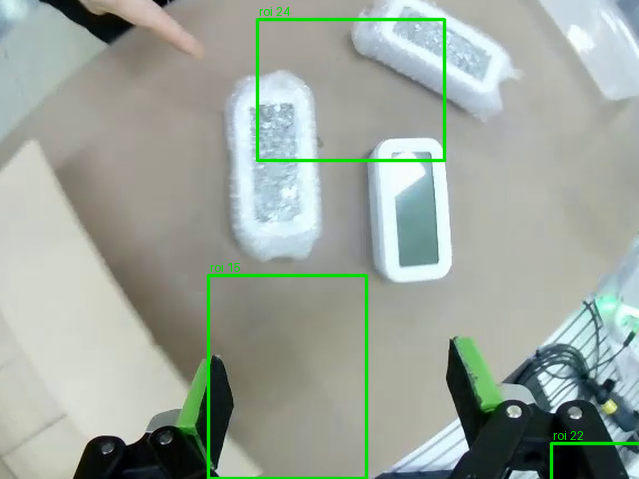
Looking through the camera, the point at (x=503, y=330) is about 44 cm away.
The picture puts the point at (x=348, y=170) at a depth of 42 cm.
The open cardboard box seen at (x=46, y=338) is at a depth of 28 cm.
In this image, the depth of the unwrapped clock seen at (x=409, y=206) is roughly 38 cm.
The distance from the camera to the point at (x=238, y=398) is 41 cm.
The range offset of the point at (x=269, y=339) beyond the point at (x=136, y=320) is 13 cm.
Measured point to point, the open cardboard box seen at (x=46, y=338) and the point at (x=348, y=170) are 33 cm apart.
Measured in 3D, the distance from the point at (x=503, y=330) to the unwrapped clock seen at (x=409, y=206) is 20 cm.
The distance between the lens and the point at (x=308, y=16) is 41 cm.
